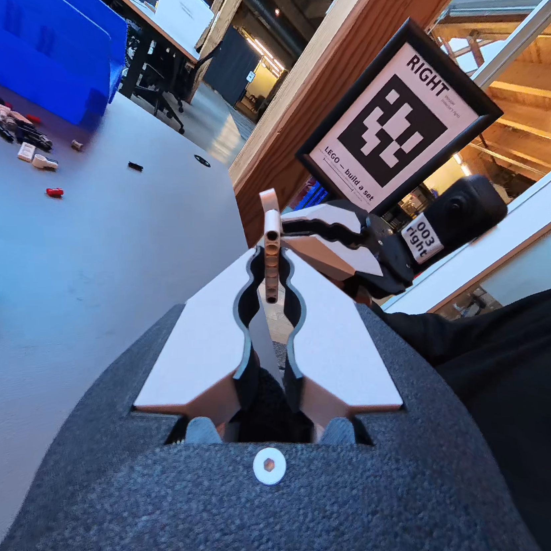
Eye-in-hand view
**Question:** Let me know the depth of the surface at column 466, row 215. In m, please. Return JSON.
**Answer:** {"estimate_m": 0.21}

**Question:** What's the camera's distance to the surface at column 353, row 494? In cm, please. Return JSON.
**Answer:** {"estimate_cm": 5}

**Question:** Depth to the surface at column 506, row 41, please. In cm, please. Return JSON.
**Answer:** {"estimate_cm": 179}

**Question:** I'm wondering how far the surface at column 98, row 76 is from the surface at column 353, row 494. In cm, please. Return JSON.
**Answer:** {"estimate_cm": 39}

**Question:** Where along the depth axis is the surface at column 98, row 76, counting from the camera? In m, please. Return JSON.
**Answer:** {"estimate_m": 0.28}

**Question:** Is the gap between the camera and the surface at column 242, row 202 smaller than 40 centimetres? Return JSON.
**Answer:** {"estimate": false}

